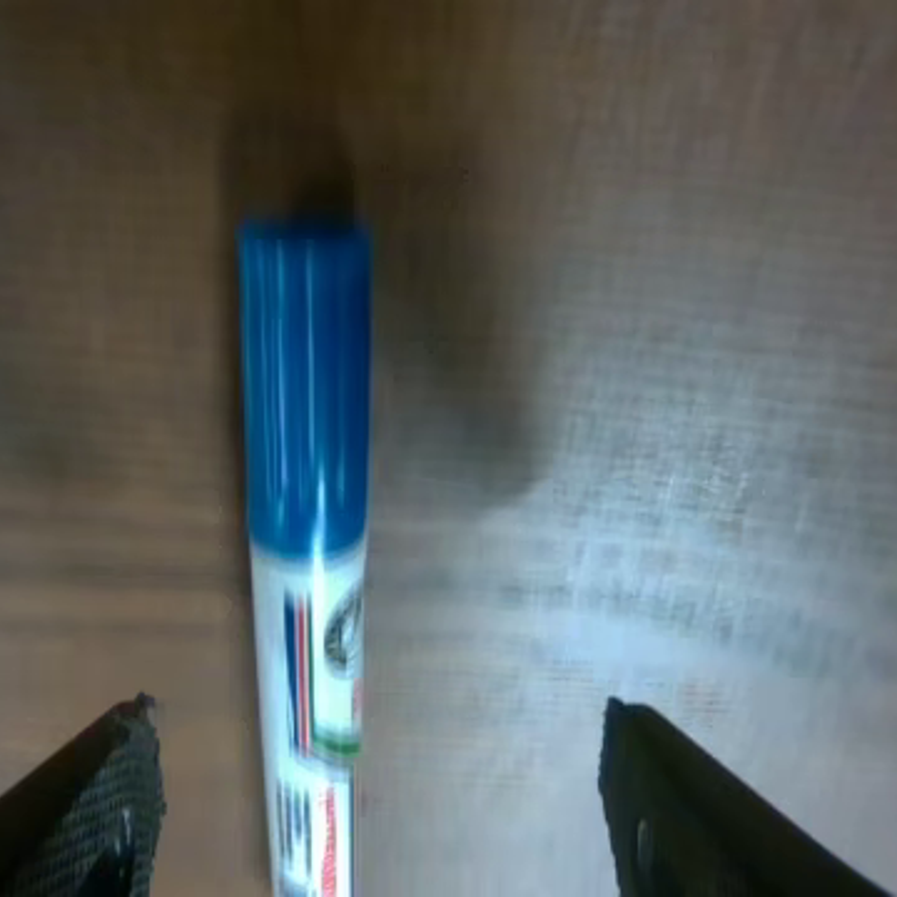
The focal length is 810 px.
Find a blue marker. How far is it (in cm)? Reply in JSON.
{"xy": [302, 257], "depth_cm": 8.4}
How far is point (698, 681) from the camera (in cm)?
13.3
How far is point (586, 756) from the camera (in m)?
0.14
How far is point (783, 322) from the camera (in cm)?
10.4
